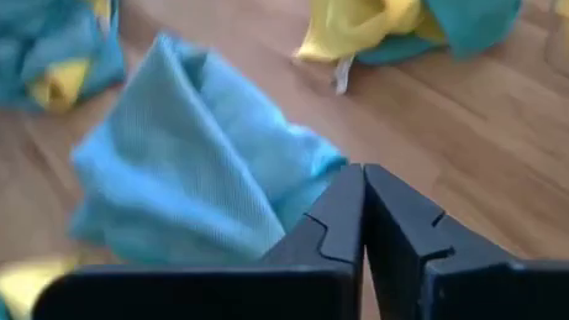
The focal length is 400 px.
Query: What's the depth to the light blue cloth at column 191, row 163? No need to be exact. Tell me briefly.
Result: From the lens, the light blue cloth at column 191, row 163 is about 28 cm away.
